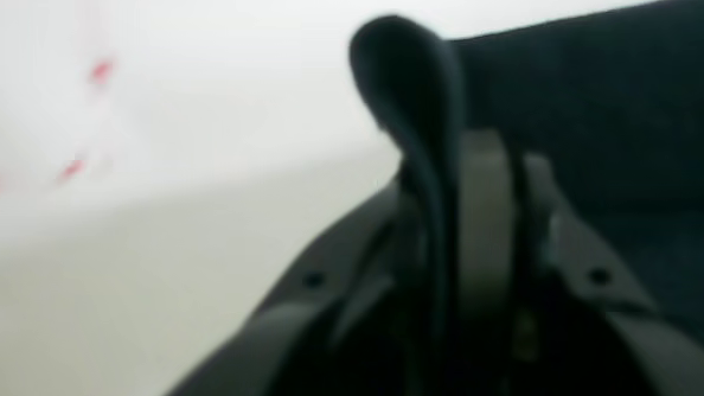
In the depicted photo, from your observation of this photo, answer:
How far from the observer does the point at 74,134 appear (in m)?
0.282

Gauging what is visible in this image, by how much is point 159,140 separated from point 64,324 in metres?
0.076

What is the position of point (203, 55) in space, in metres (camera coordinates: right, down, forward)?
(-0.056, -0.056, 0.270)

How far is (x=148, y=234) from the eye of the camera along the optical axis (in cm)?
25.8

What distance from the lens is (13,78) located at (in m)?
0.301

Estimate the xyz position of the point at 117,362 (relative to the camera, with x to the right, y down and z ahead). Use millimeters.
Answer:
(-81, 59, 247)

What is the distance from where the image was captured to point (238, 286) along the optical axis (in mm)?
237

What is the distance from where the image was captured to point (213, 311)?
0.238m

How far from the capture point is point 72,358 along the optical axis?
9.98 inches

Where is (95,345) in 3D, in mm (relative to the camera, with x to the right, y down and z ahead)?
(-91, 54, 252)

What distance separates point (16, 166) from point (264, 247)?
0.118 metres

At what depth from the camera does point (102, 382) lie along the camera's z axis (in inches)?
9.70

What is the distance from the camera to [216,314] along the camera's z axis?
23.7cm

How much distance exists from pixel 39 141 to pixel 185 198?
0.242 feet

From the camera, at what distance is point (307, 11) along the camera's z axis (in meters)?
0.257

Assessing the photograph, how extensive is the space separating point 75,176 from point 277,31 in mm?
98
